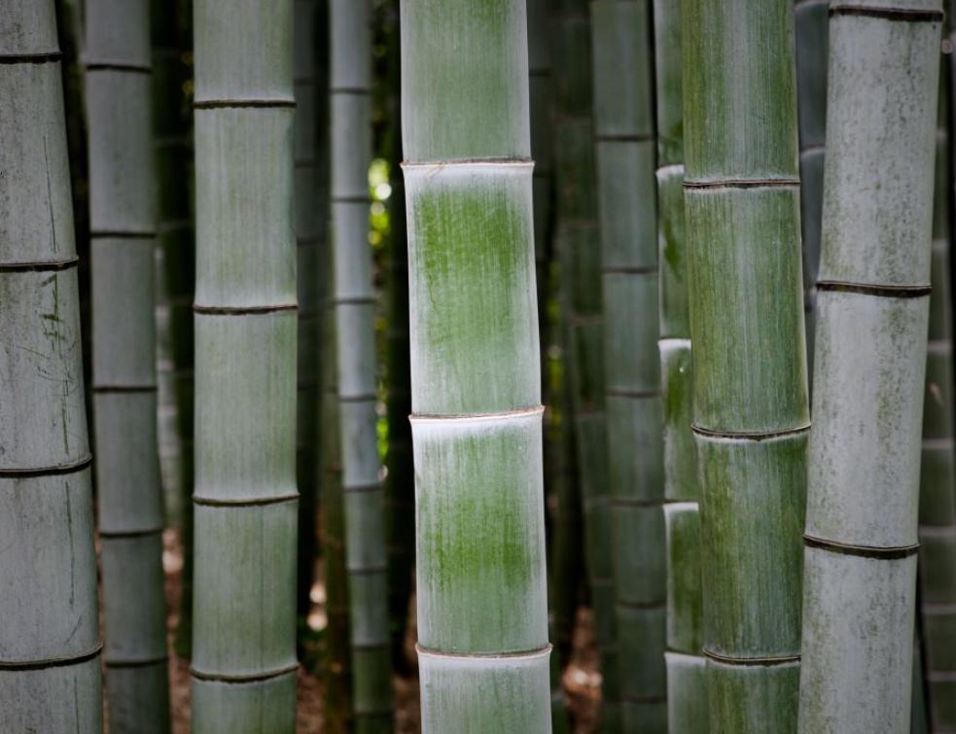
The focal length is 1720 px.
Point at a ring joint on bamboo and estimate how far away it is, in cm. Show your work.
Pixel: (875, 289)
Edge pixels: (817, 285), (931, 293)
Apparent size = √((931 - 817)² + (293 - 285)²) = 114 px
True size ≈ 12.0 cm
Distance from the camera = focal length × true size / apparent size = 1720 × 12.0 / 114 = 181.1 cm
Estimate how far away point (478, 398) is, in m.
1.838
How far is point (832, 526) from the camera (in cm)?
184.8
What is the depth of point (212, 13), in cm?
212.7
